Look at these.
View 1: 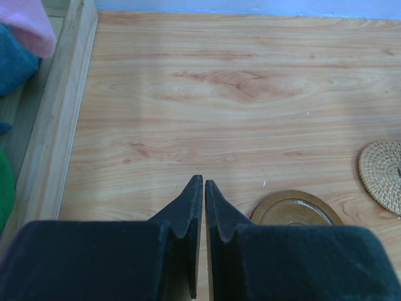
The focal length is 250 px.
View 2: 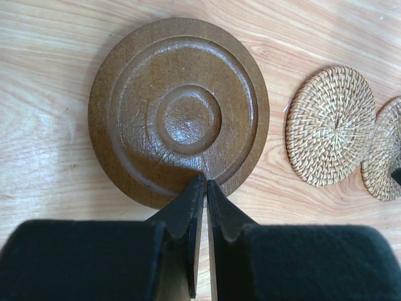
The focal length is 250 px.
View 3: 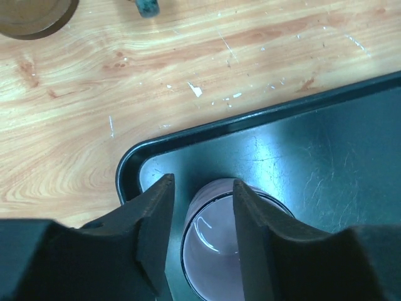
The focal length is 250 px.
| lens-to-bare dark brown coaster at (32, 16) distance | 229 millimeters. |
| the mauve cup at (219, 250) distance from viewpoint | 250 millimeters. |
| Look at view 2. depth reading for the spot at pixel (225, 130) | 151 millimeters. |
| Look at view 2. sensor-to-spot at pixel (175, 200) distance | 103 millimeters. |
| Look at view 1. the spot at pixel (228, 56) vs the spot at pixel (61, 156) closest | The spot at pixel (61, 156). |
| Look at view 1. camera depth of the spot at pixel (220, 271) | 56 millimeters. |
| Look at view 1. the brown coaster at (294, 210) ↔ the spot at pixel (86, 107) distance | 268 millimeters. |
